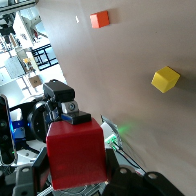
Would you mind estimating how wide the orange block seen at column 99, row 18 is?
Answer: 6.8 centimetres
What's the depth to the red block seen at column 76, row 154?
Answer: 13.2 centimetres
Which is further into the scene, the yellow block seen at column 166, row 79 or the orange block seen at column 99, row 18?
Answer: The orange block
